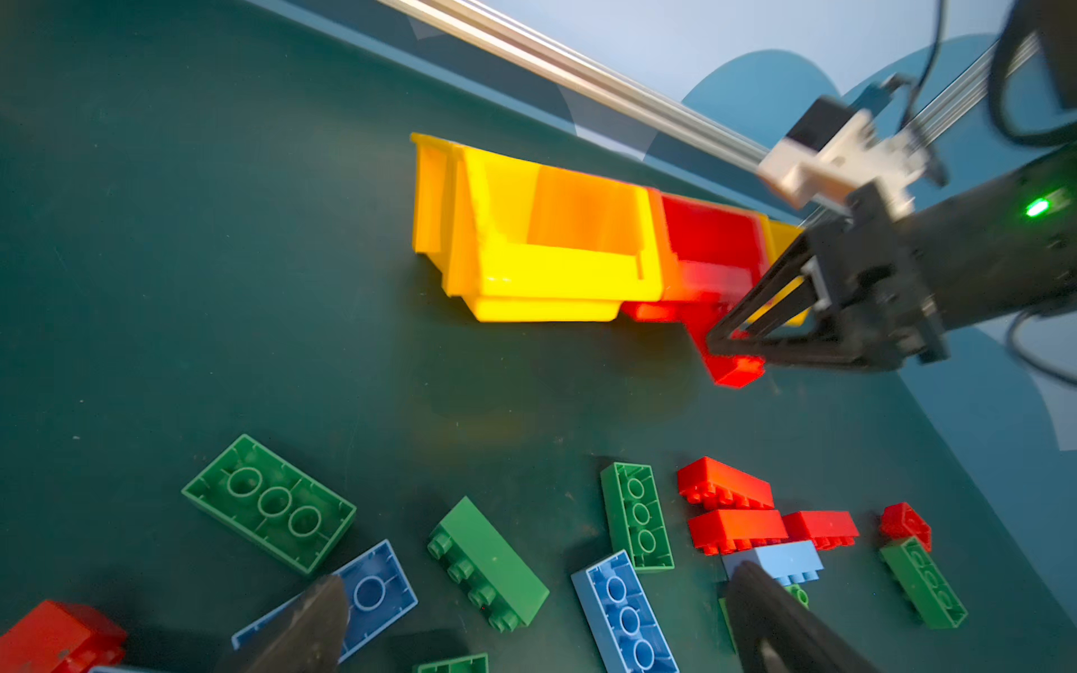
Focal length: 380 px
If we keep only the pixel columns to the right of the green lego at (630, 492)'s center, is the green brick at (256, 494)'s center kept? No.
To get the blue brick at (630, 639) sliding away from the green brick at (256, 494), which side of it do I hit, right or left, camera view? Left.
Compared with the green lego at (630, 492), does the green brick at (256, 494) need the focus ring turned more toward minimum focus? Yes.
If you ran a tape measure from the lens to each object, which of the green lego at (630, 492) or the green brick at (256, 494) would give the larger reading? The green lego.
